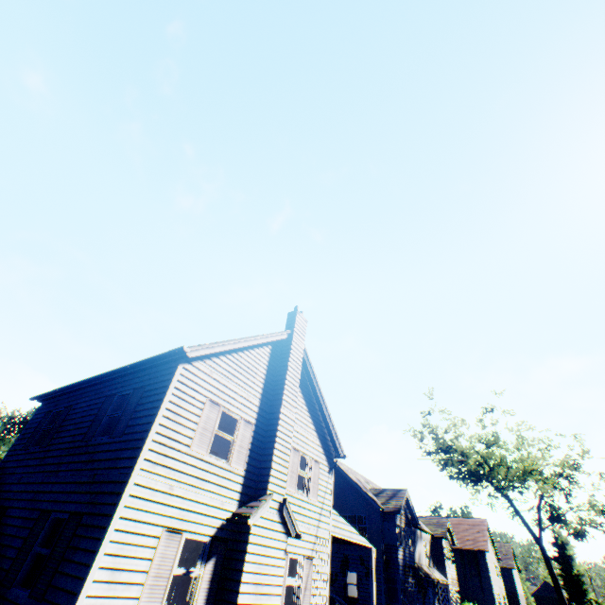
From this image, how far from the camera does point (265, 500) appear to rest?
988 cm

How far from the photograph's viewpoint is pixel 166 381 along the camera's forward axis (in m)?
9.39

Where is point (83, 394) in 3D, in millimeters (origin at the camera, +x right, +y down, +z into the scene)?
(-8924, 3759, 12336)

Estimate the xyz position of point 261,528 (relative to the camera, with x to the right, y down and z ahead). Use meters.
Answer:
(-1.31, 7.23, 9.66)

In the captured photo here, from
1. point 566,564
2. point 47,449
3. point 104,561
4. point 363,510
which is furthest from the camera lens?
point 566,564

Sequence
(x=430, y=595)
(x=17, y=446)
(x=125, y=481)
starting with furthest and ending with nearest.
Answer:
(x=430, y=595)
(x=17, y=446)
(x=125, y=481)

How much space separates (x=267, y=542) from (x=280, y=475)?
1.95 m

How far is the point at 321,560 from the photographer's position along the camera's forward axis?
12.5m

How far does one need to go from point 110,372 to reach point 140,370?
1.51m

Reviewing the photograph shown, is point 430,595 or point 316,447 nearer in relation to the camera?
point 316,447

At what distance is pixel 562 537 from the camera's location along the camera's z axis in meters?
52.3

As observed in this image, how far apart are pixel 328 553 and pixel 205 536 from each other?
7.22m

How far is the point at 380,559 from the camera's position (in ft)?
78.7

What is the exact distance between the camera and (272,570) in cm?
957

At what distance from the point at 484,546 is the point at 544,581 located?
2784 cm

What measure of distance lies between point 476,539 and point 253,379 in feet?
169

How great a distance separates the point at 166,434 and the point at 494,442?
103ft

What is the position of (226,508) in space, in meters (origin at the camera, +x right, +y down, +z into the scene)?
(-2.39, 6.46, 9.50)

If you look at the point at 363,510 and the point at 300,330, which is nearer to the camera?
the point at 300,330

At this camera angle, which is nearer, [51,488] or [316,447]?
[51,488]

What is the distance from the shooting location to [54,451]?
10.7m

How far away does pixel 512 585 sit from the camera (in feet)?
185

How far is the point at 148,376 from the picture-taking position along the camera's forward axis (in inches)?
402
